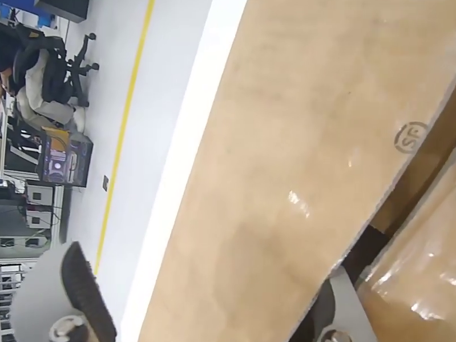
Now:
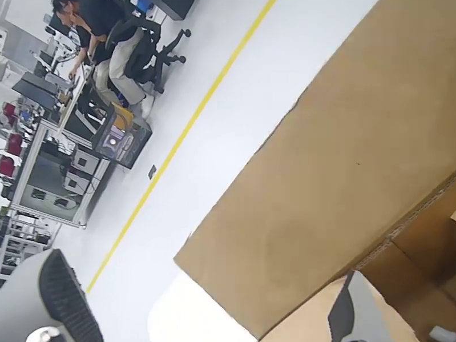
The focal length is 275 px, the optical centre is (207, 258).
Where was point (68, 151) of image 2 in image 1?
[21, 190]
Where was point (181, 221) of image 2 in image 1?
[146, 223]
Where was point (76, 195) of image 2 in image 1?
[43, 230]
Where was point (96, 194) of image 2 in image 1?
[62, 222]
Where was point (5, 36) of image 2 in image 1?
out of view
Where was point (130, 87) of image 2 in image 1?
[56, 109]
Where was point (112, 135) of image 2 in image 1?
[54, 160]
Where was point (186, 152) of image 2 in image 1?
[130, 153]
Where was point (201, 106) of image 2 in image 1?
[128, 101]
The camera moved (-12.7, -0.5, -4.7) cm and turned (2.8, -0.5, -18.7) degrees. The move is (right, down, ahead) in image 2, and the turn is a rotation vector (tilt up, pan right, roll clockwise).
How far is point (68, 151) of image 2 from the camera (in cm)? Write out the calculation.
Match in image 1: (21, 190)
Lens distortion: too large to triangulate
Depth ≈ 329.7 cm
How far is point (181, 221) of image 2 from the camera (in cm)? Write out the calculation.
Match in image 1: (146, 223)
Lens distortion: small
Without the rotation = (146, 223) rotated by (-2.8, 0.5, 18.7) degrees = (161, 219)
Shift in x = 161 - 181 = -20 px
Pixels from centre = 161 - 207 = -46 px
Depth = (focal length × move right - pixels from centre × move ahead) / shift = (275 × (-12.7) - (-46) × (-4.7)) / (-20) = (-3492.5 - 216.2) / (-20) = -3708.7 / (-20) = 185.4 cm
